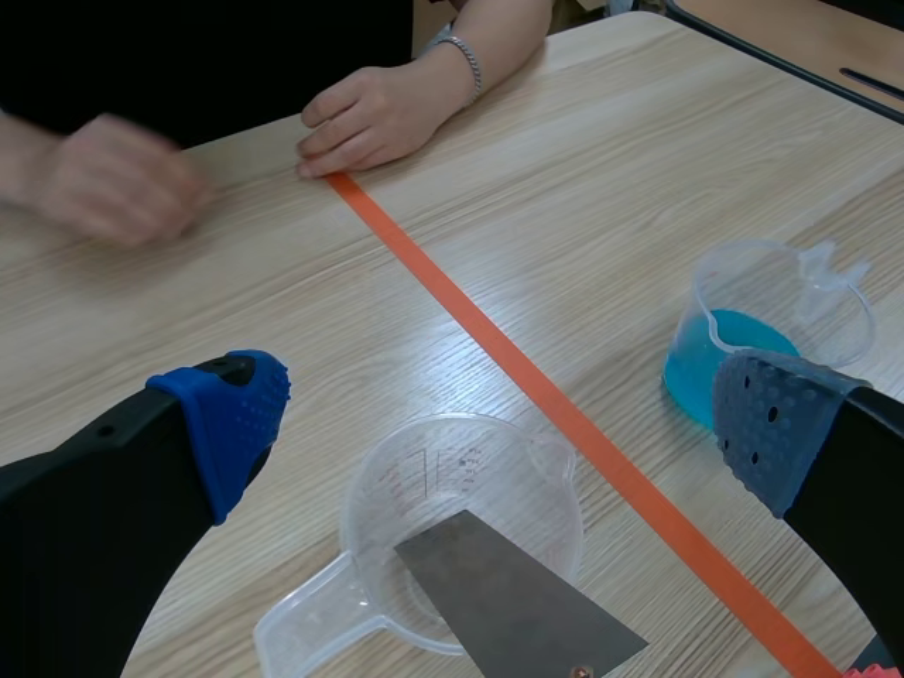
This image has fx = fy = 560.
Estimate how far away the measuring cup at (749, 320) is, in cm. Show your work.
Physical size ≈ 13.0 cm
Endpoints: (665, 360), (867, 265)
Size in pixels = √((867 − 665)² + (360 − 265)²) = 223 px
Depth = focal length × physical size / size in pixels = 560 × 13.0 / 223 = 32.6 cm
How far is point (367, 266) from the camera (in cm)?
42.0
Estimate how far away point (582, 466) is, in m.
0.324
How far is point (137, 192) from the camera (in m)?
0.387
